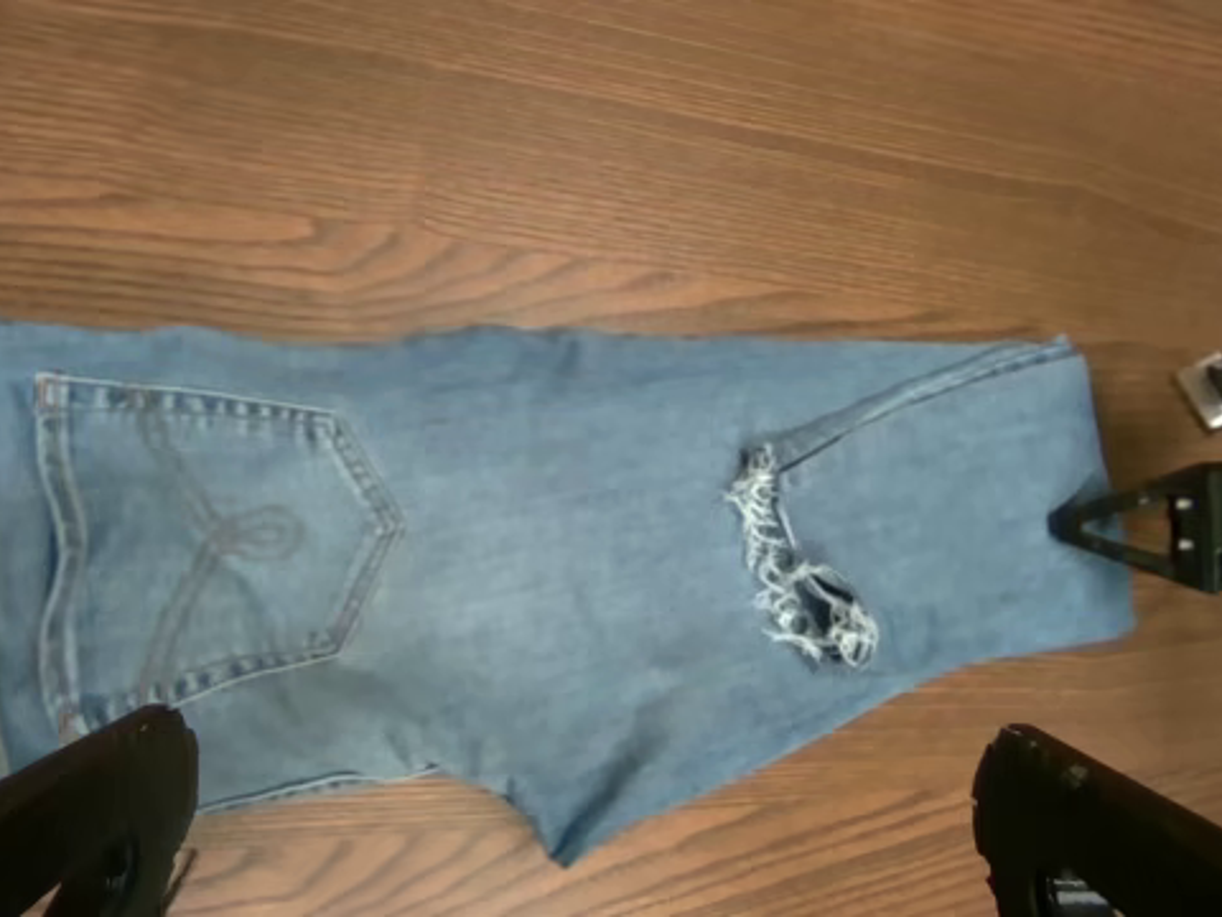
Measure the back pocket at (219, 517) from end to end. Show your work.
Physical size ≈ 12.9 cm
Opposite edges: (217, 392), (223, 685)
Size in pixels = √((223 - 217)² + (685 - 392)²) = 293 px
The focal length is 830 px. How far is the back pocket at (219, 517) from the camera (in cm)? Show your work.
Depth = focal length × physical size / size in pixels = 830 × 12.9 / 293 = 36.5 cm
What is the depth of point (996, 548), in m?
0.51
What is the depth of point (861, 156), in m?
0.50
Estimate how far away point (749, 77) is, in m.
0.48
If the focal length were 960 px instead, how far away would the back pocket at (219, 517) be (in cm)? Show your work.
Depth = focal length × physical size / size in pixels = 960 × 12.9 / 293 = 42.3 cm
